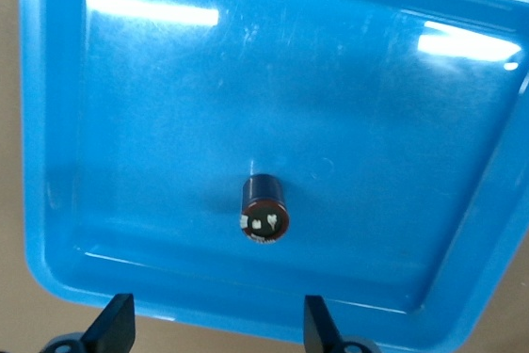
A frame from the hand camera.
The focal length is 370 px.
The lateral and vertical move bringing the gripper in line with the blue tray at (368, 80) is 9.3cm to the right and 12.3cm up.
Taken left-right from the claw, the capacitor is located 2.4cm to the right.
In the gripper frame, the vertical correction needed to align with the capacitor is 3.6cm up.
